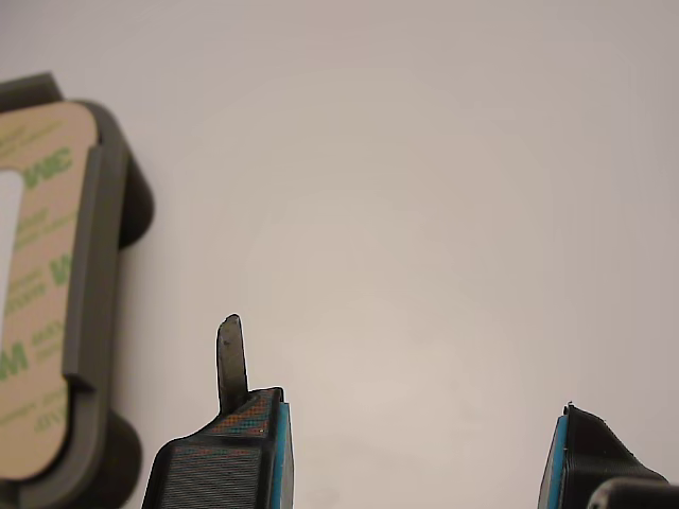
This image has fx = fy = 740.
Please compare pixel (351, 436) and pixel (293, 72) and say which is nearer to the camera. pixel (351, 436)
Distance from camera: which is greater, pixel (268, 21) or pixel (660, 279)? pixel (268, 21)
So how far away from us is pixel (342, 477) in this picture? Use cm. A rough figure will do. 28 centimetres
